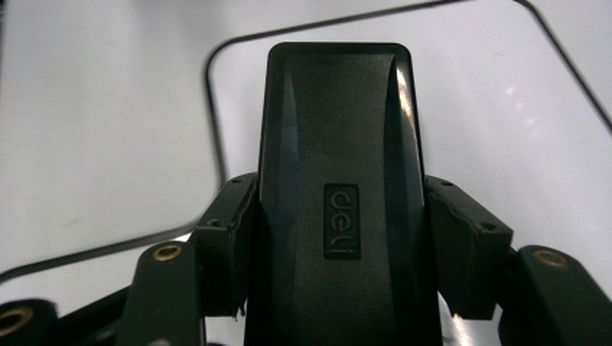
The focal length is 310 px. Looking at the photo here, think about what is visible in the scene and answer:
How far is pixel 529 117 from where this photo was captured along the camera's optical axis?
0.13 m

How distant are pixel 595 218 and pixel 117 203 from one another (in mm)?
182

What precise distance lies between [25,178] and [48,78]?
0.05 m

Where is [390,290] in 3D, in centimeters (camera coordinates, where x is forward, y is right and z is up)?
(7.1, 1.9, -2.7)

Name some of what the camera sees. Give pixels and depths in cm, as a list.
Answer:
- eraser [338, 130]: 8.4 cm

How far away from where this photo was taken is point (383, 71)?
0.09 meters

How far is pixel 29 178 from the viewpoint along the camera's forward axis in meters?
0.12

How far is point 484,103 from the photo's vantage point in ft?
0.44

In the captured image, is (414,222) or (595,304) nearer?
(595,304)

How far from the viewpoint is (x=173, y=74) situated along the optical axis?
141mm

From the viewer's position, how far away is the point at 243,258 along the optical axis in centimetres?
7.0

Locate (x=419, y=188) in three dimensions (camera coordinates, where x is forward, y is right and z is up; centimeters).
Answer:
(7.9, 2.9, -0.4)

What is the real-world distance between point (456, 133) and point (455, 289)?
0.08 metres

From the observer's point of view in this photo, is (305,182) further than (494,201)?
No

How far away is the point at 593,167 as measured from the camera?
0.410 feet

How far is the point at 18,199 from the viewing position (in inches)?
4.73

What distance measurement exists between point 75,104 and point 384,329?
0.15 meters

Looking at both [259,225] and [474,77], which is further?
[474,77]
